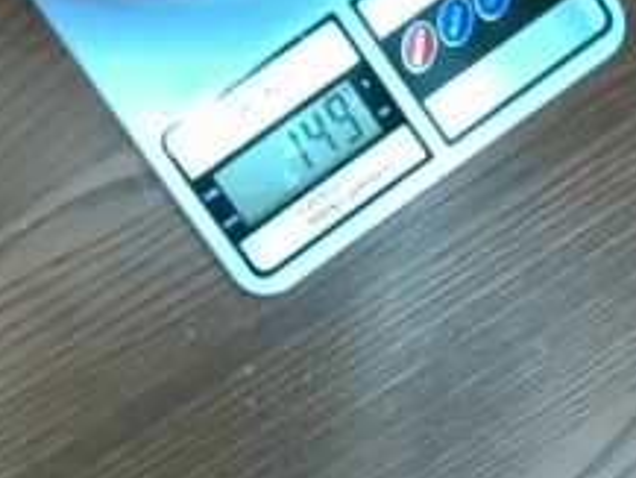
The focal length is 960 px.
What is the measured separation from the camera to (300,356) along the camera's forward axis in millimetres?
318

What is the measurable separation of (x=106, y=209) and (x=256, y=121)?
60 millimetres

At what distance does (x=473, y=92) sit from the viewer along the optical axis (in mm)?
304

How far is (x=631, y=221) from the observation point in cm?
32.1

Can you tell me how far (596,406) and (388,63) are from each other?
0.133 metres

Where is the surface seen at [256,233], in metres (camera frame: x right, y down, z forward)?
(-0.019, -0.002, 0.301)

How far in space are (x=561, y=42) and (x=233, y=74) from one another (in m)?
0.106

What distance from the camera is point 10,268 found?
31.6 centimetres

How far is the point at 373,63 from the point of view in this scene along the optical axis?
301 mm

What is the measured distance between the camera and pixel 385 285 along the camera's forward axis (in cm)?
31.8

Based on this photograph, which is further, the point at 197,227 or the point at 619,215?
the point at 619,215

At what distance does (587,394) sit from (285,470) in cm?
10.4

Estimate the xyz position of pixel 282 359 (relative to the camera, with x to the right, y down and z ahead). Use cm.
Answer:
(-1.2, 4.0, 31.7)

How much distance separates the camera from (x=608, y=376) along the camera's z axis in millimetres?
320

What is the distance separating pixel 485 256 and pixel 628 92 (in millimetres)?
74

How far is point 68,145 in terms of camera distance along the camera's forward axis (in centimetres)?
31.7

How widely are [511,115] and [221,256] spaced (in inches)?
4.06

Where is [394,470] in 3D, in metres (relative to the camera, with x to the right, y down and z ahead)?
(0.025, 0.077, 0.318)

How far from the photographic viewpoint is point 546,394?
319 millimetres
